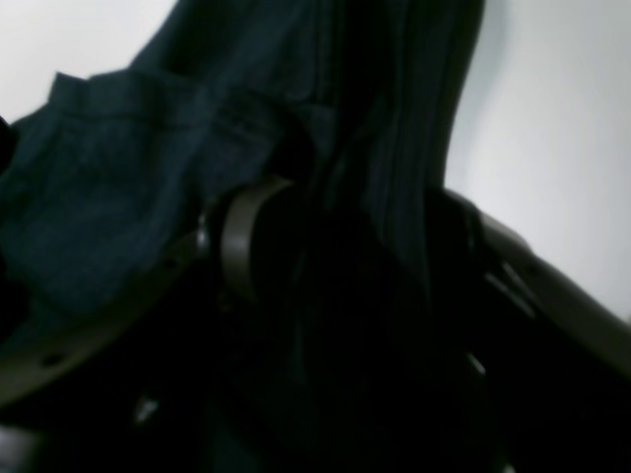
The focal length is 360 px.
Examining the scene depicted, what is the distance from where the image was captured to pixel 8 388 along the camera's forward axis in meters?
0.05

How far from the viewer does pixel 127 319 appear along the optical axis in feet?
0.21

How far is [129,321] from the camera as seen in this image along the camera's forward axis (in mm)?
65

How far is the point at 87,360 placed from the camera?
5.6cm

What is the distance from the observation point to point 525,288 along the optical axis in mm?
67

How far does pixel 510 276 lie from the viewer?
71 millimetres

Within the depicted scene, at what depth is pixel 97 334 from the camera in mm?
62
